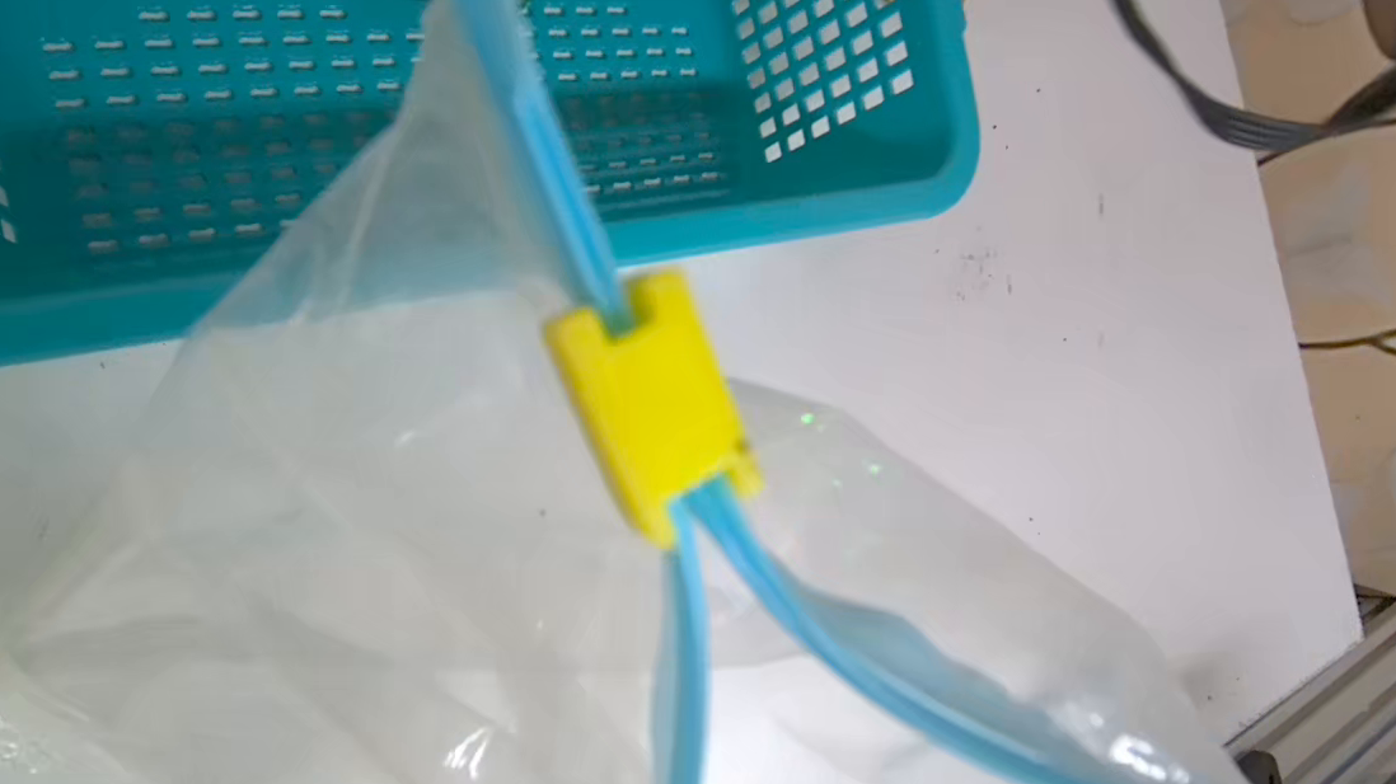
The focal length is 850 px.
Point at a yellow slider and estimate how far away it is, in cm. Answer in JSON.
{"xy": [654, 402], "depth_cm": 8.6}
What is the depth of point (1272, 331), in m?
0.574
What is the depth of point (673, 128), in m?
0.381
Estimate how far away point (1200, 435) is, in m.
0.531
